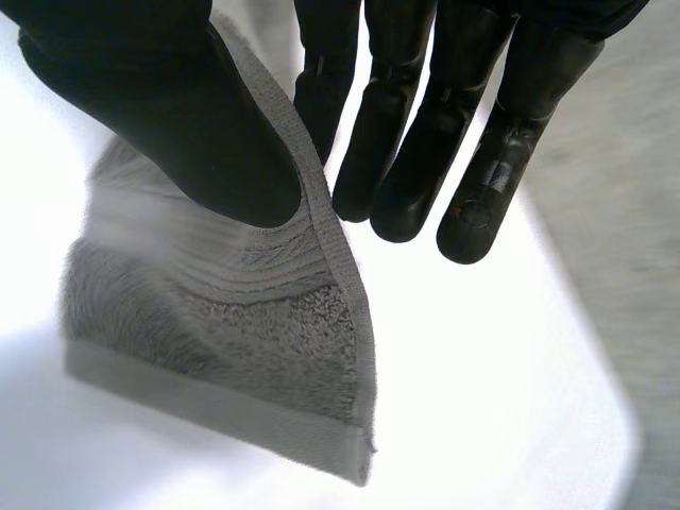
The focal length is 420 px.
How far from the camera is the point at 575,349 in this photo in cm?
66.7

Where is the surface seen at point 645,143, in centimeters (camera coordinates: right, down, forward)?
(41.8, -14.5, 56.0)

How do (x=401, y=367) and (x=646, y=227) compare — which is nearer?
(x=401, y=367)

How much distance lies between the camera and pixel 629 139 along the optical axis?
57.0 cm

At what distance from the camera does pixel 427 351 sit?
1.511 feet

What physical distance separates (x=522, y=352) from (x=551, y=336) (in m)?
0.098

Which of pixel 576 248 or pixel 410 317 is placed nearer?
pixel 410 317

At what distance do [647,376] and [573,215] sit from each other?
0.260m

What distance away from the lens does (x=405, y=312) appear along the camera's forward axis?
45.7 centimetres

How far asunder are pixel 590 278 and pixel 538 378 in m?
0.181

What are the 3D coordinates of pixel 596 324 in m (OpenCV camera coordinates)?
(0.403, 0.113, 0.642)

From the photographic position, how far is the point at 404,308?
0.457 meters

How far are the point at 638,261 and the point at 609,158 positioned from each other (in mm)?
153

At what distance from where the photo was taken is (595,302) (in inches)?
25.07

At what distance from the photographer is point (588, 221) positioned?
0.623m

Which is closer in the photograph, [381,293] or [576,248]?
[381,293]

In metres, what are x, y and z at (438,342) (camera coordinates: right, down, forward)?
(0.117, 0.104, 0.478)

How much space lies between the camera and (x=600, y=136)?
592 millimetres

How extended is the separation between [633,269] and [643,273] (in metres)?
0.013

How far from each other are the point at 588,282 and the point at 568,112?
25.8 centimetres

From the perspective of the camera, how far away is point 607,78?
57.3 cm
